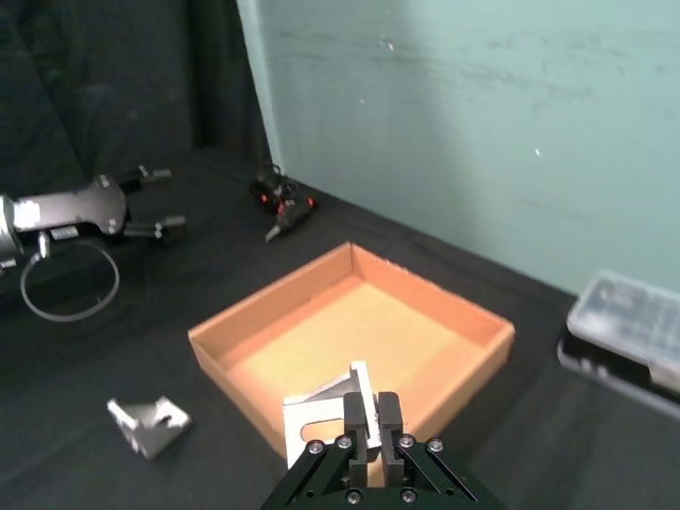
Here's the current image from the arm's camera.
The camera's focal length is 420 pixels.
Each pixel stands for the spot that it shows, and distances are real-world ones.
Question: How far is the spot at column 344, row 359 to the spot at column 346, row 292?
Answer: 0.097 m.

Question: Tell me if the spot at column 429, row 222 is nearer to the camera than 1.4 m. (yes/no)
Answer: Yes.

Question: In the actual world, the spot at column 528, row 167 is how far from the spot at column 390, row 414?
Answer: 0.652 m.

Question: Range to the spot at column 344, row 359?
Answer: 0.382 m.

Question: What is the Euclidean distance between the spot at column 561, row 364 and the spot at column 62, row 431?
Answer: 0.423 m.

